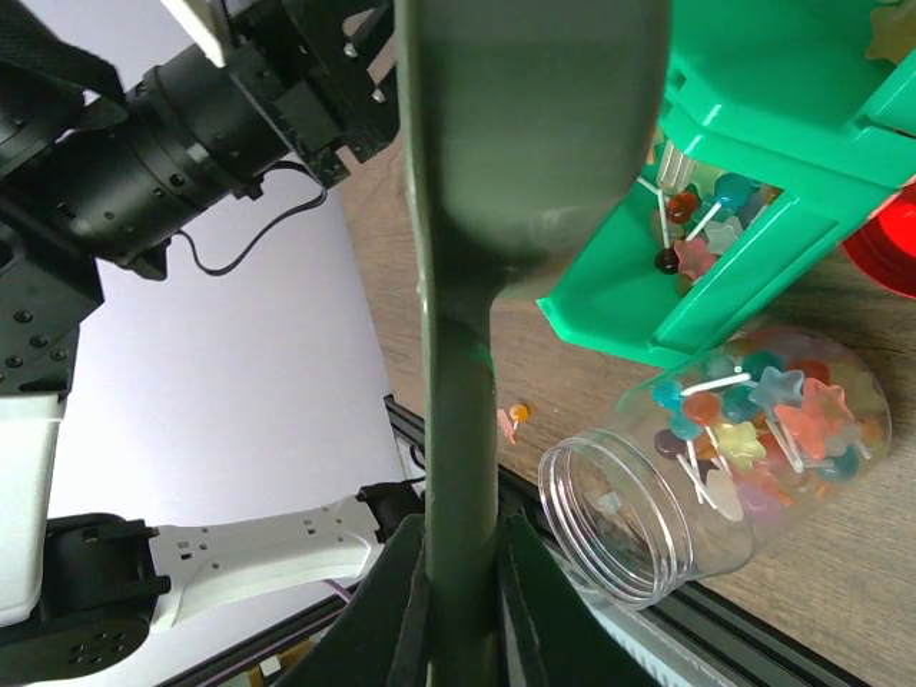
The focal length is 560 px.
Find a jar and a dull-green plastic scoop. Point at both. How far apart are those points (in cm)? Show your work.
Jar: pixel (713, 457), depth ≈ 19.8 cm
Dull-green plastic scoop: pixel (530, 99), depth ≈ 6.5 cm
Gap in the image plane ≈ 10.8 cm
Depth gap = 19.8 - 6.5 = 13.3 cm
Distance = sqrt(gap in the image plane^2 + depth gap^2) = sqrt(10.8^2 + 13.3^2) = 17.1 cm
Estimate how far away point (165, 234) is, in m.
0.259
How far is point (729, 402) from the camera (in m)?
0.212
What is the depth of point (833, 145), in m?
0.162
